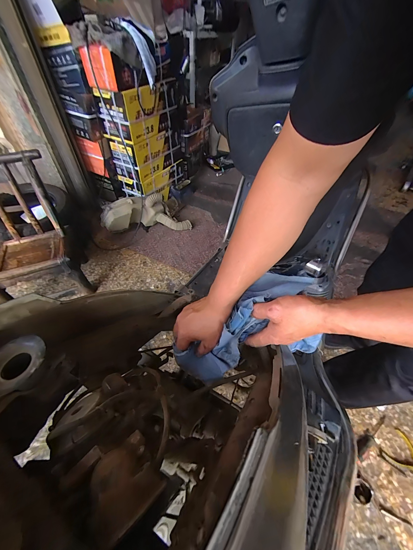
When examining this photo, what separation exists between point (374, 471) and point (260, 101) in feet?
3.425

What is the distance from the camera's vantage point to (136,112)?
98.8 centimetres

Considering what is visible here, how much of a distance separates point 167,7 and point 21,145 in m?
1.050

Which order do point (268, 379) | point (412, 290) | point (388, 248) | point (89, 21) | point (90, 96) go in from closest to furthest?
point (412, 290), point (268, 379), point (388, 248), point (89, 21), point (90, 96)

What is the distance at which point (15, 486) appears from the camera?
20.1cm

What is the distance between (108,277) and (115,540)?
1.010m

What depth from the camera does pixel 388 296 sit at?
26.7 cm

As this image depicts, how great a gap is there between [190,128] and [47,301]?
134.4cm

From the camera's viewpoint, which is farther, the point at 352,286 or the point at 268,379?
the point at 352,286

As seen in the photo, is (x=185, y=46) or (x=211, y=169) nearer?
(x=185, y=46)

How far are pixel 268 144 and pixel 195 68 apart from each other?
1.426m

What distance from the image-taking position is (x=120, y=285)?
1044 millimetres

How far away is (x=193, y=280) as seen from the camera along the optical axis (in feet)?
2.515

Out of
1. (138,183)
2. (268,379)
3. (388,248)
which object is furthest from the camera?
(138,183)

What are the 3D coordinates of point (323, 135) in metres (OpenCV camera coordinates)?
(0.117, -0.140, 0.223)

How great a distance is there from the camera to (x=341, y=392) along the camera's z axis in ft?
1.856

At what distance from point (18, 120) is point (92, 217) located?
0.512m

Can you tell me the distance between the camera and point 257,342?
34.9 cm

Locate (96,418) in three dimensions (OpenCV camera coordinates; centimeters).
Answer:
(-11.8, 15.5, 24.0)

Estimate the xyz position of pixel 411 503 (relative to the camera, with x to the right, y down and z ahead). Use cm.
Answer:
(56.1, 62.4, 60.8)

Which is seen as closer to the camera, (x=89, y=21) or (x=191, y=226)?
(x=89, y=21)

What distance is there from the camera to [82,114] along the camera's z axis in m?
1.018

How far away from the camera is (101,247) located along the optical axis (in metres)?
1.188
